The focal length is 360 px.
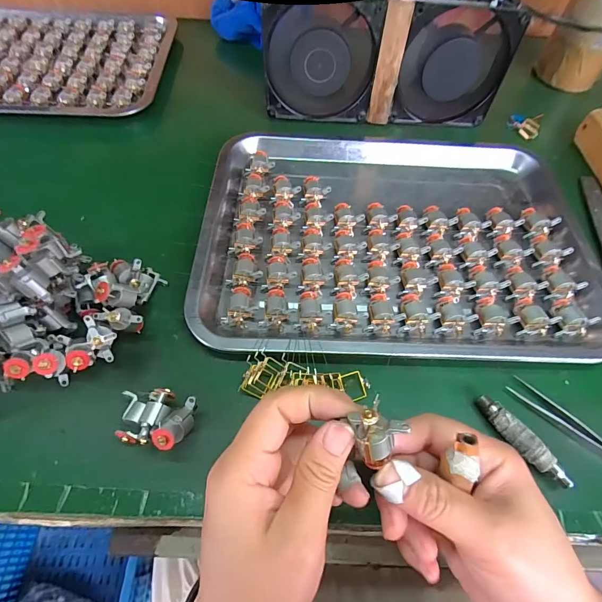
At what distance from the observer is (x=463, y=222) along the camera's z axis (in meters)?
0.345

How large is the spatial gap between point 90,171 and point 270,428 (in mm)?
378

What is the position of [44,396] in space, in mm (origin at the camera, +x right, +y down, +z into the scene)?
(-182, 68, 264)

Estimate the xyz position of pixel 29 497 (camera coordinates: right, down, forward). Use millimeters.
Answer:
(-167, 121, 228)

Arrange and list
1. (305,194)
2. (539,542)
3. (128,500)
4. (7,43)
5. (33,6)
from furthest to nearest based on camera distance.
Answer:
1. (33,6)
2. (7,43)
3. (305,194)
4. (128,500)
5. (539,542)

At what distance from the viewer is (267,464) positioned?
0.521ft

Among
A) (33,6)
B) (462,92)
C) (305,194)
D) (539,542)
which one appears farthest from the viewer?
(33,6)

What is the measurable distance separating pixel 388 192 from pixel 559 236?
0.572ft

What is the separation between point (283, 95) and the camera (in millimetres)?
421

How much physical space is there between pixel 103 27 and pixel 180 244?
421 mm

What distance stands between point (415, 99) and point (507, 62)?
9.9 centimetres

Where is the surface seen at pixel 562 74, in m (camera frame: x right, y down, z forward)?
(0.364, -0.314, 0.497)

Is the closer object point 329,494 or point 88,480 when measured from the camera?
point 329,494

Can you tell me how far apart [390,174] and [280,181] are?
12.4 cm

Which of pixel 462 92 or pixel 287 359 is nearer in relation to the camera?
pixel 287 359

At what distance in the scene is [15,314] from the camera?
0.803 feet

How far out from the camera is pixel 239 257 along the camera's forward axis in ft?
1.058

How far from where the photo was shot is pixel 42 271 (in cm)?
24.8

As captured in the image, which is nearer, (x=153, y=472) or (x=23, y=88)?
(x=153, y=472)

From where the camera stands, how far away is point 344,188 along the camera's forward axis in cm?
38.7

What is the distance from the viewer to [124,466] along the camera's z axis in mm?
237

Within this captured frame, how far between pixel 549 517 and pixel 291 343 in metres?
0.177

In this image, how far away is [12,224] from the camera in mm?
260
